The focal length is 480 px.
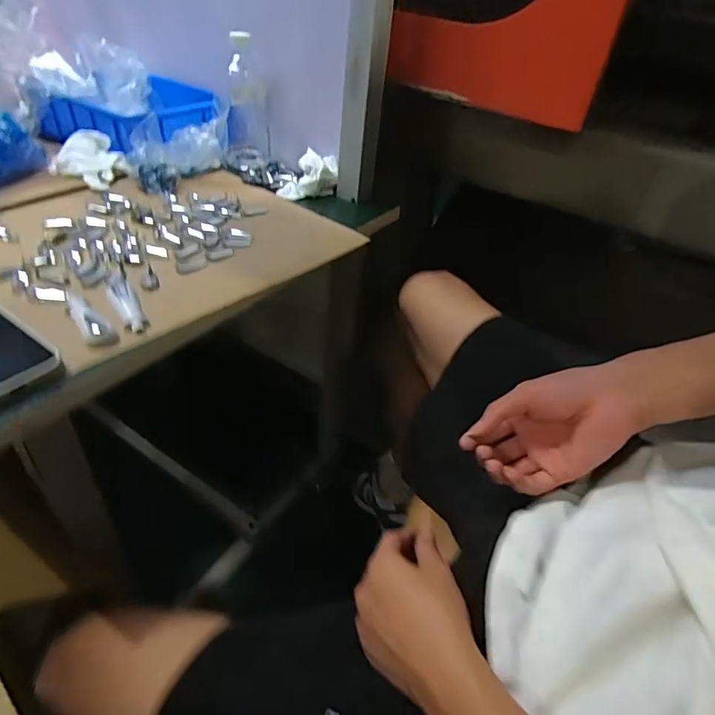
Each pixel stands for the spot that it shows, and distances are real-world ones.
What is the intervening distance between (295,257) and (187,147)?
0.959 ft

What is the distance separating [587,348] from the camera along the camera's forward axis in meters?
0.900

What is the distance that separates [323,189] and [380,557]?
536 mm

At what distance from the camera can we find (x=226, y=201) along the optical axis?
674mm

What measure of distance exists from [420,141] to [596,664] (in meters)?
0.683

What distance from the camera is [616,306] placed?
869mm

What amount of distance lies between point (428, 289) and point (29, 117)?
2.168 ft

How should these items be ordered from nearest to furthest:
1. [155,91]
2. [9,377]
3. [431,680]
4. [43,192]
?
[431,680], [9,377], [43,192], [155,91]

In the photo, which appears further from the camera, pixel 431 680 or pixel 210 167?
pixel 210 167

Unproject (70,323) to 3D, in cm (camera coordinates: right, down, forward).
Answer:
(-25.8, -3.1, 43.5)

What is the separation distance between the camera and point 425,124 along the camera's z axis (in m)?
0.714

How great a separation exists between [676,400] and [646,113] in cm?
50.7

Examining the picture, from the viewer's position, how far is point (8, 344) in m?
0.388

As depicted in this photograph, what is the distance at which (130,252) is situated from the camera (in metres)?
0.537

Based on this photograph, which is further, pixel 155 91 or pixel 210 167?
pixel 155 91

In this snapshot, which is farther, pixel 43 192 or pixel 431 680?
pixel 43 192

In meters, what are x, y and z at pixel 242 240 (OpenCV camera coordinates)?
(-0.141, -0.143, 0.593)

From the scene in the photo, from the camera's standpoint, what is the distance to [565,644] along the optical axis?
1.021 ft

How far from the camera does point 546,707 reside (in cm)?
29.8

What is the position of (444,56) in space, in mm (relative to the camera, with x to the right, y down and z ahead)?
(108, -373, 601)

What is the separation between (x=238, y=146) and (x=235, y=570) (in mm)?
756

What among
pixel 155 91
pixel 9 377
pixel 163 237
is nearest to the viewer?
pixel 9 377

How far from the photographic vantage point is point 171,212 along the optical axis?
0.625m
